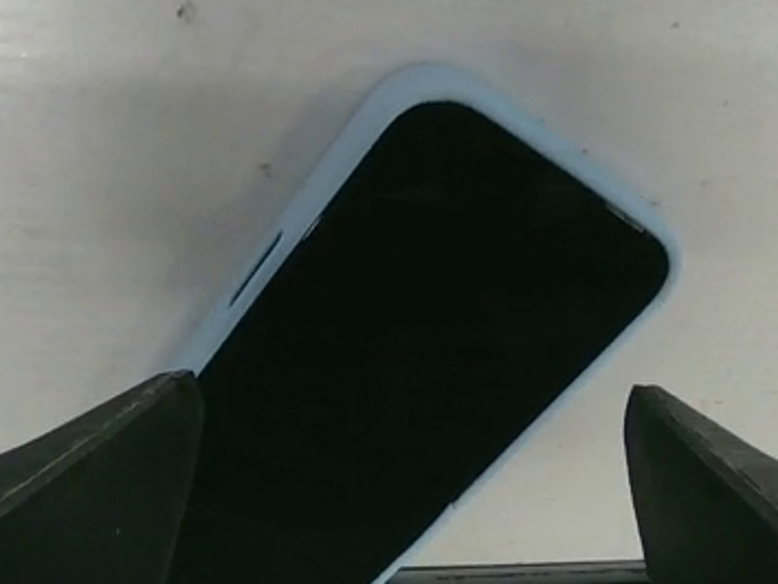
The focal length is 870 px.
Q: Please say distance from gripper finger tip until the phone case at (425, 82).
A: 0.056 m
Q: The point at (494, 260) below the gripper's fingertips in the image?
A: no
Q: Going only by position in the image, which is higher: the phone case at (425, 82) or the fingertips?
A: the phone case at (425, 82)
